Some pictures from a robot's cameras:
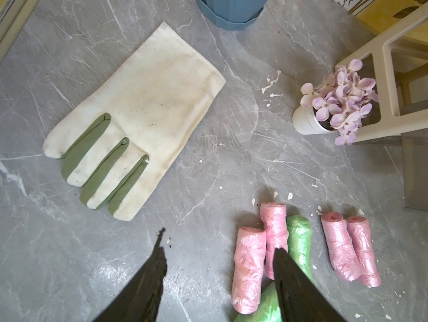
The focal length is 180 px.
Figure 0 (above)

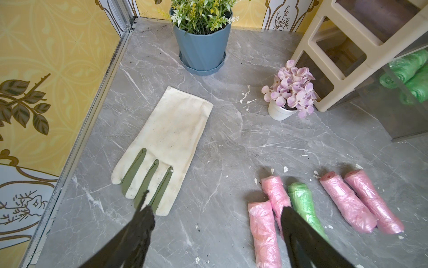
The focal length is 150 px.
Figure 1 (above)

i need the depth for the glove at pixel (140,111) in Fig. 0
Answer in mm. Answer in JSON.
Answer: {"answer_mm": 253}
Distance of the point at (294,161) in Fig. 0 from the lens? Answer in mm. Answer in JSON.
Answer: {"answer_mm": 323}
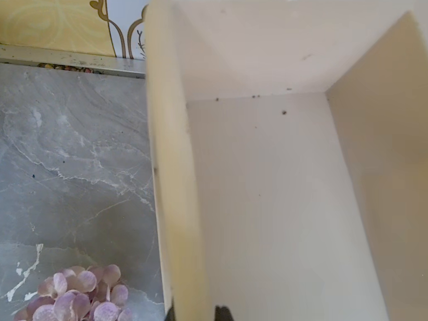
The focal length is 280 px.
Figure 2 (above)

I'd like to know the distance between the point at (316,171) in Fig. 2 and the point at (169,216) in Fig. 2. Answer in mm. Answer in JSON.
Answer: {"answer_mm": 108}
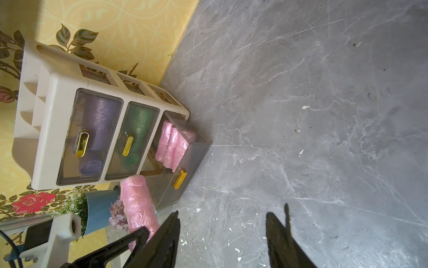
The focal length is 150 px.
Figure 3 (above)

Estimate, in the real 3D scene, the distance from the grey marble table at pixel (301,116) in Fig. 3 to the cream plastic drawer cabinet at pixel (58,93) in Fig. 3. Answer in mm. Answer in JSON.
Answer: {"answer_mm": 378}
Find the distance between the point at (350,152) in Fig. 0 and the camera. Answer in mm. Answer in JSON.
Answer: {"answer_mm": 359}
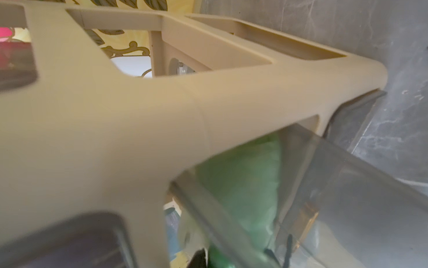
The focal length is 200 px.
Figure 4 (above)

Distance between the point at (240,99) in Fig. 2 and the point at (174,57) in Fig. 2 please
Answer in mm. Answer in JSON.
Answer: {"answer_mm": 78}
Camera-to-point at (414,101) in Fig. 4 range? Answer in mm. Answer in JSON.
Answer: {"answer_mm": 116}
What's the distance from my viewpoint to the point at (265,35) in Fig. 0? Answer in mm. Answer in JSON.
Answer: {"answer_mm": 335}
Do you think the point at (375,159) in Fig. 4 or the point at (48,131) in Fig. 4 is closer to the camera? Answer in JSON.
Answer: {"answer": "point at (48,131) in Fig. 4"}
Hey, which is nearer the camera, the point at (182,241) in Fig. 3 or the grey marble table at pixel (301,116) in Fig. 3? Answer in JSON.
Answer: {"answer": "grey marble table at pixel (301,116) in Fig. 3"}
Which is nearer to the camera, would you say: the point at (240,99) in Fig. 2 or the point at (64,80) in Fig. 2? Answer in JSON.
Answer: {"answer": "point at (240,99) in Fig. 2"}
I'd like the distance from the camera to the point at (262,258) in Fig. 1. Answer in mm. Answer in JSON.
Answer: {"answer_mm": 238}
